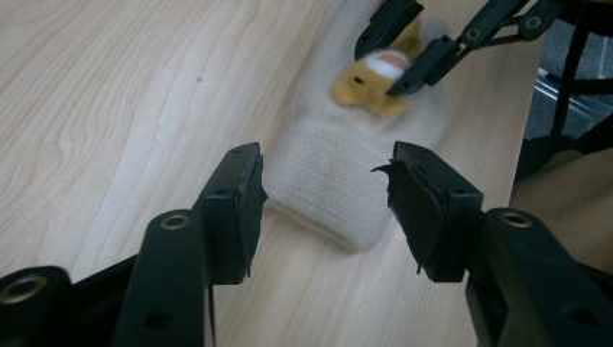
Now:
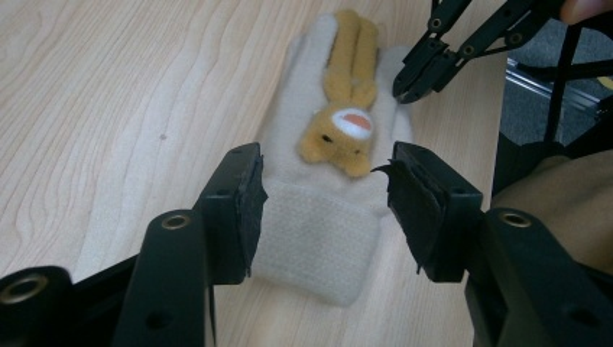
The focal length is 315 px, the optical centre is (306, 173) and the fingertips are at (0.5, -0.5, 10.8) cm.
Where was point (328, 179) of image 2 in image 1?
[359, 123]
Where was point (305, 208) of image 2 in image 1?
[335, 149]
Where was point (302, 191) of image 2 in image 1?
[334, 132]
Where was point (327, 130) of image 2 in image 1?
[359, 72]
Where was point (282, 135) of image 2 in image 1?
[319, 78]
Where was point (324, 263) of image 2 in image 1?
[348, 203]
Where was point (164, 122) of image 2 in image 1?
[201, 65]
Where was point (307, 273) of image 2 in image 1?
[330, 211]
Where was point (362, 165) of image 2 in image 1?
[393, 109]
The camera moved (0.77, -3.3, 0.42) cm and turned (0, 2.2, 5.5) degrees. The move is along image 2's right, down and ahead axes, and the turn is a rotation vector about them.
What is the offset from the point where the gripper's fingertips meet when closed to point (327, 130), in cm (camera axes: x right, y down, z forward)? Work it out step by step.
In image 1: (359, 72)
Lens distortion: small
Without the rotation = (359, 72) rotated by (0, -2.2, -5.5) degrees = (337, 69)
Shift in y = 69 - 130 = -61 px
Pixels from centre = 69 - 173 = -104 px
Depth = (focal length * move down - pixels from centre * move ahead) / shift = (315 * (-3.3) - (-104) * 0.42) / (-61) = (-1039.5 - (-43.68)) / (-61) = -995.82 / (-61) = 16.3 cm
Right of the camera = (x - centre x) * depth / focal length = (327 - 306) * 16.3 / 315 = 1.1 cm
Down from the camera = (y - centre y) * depth / focal length = (130 - 173) * 16.3 / 315 = -2.2 cm
From the fingertips = (right, down, depth) - fingertips = (1.1, -2.2, 16.3) - (0.5, -0.5, 10.8) = (0.6, -1.7, 5.5) cm
If I closed now, would that point be between the fingertips? no
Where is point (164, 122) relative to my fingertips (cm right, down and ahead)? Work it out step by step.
In image 1: (201, 65)
Lens distortion: small
Without the rotation = (201, 65) rotated by (0, -2.2, -5.5) degrees = (177, 75)
Shift in y = 75 - 122 = -47 px
Pixels from centre = 75 - 173 = -98 px
Depth = (focal length * move down - pixels from centre * move ahead) / shift = (315 * (-3.3) - (-98) * 0.42) / (-47) = (-1039.5 - (-41.16)) / (-47) = -998.34 / (-47) = 21.2 cm
Right of the camera = (x - centre x) * depth / focal length = (164 - 306) * 21.2 / 315 = -9.6 cm
Down from the camera = (y - centre y) * depth / focal length = (122 - 173) * 21.2 / 315 = -3.4 cm
From the fingertips = (right, down, depth) - fingertips = (-9.6, -3.4, 21.2) - (0.5, -0.5, 10.8) = (-10.1, -2.9, 10.4) cm
If I closed now, would that point be between the fingertips? no
